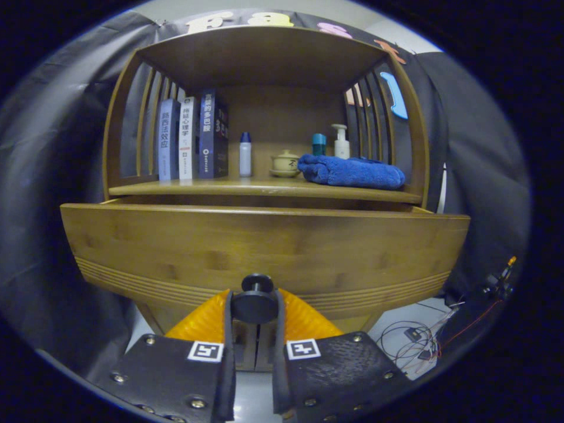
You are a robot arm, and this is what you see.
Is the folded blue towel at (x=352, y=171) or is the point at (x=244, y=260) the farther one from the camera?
The folded blue towel at (x=352, y=171) is the farther one.
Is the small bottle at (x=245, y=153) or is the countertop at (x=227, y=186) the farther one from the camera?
The small bottle is the farther one.
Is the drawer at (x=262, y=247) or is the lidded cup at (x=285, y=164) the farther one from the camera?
The lidded cup is the farther one.
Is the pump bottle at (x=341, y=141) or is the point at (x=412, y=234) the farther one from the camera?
The pump bottle at (x=341, y=141) is the farther one.
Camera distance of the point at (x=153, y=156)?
It's about 0.355 m away.
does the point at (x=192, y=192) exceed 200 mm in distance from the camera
Yes
